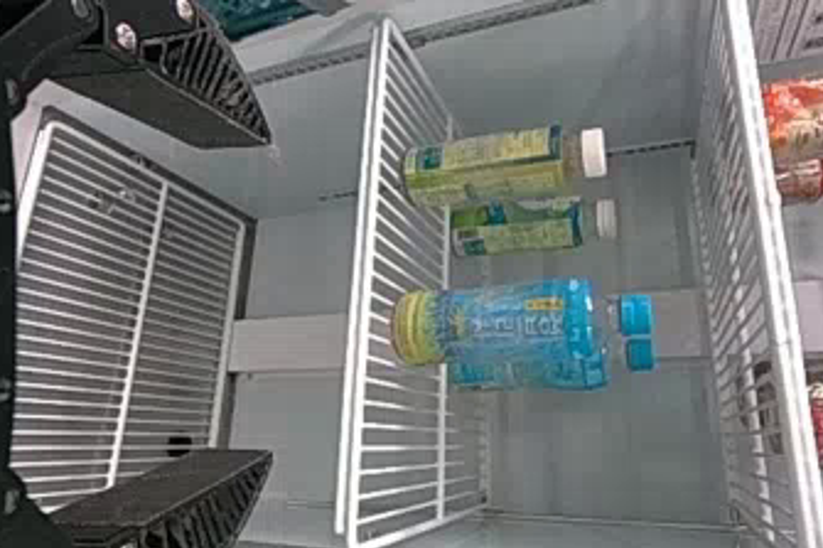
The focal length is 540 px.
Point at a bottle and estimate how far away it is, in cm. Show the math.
Location: (514, 165)
Edges: (403, 181), (603, 154)
Size in pixels = sqrt((603 - 403)**2 + (181 - 154)**2) = 202 px
Actual size ~ 17.5 cm
Distance = focal length * actual size / size in pixels = 540 * 17.5 / 202 = 46.8 cm
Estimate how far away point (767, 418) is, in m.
0.401
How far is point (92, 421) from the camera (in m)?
0.666
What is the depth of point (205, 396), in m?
0.836
